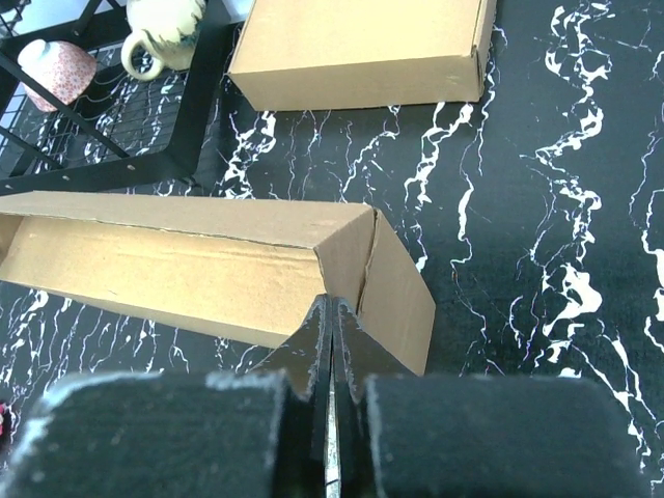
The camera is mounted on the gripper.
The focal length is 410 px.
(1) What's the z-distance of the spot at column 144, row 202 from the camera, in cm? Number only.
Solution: 22.1
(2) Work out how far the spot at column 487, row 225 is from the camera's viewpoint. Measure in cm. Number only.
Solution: 34.5
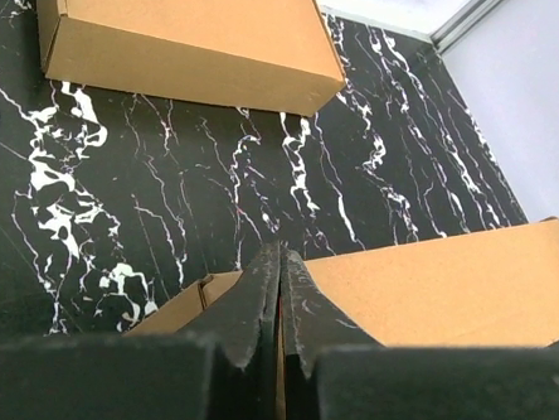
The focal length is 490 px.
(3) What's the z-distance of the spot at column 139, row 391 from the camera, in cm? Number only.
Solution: 3.9
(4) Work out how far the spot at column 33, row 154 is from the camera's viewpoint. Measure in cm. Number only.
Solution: 33.1
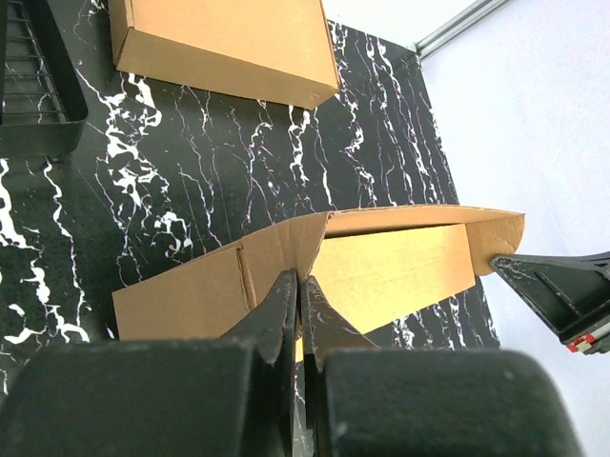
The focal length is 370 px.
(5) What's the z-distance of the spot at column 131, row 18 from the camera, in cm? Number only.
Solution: 32.7
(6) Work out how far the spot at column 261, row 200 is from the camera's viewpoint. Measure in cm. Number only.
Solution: 44.3
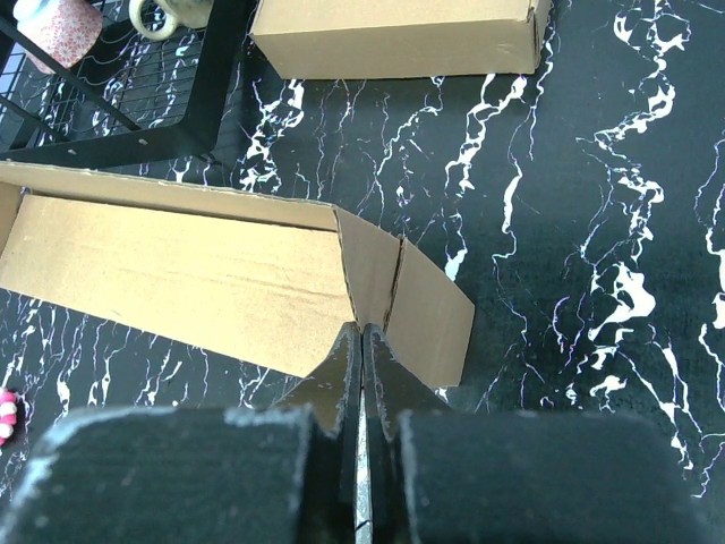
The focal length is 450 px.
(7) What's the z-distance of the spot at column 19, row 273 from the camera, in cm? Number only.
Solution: 25.3
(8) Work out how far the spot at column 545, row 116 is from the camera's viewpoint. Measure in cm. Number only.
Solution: 35.7
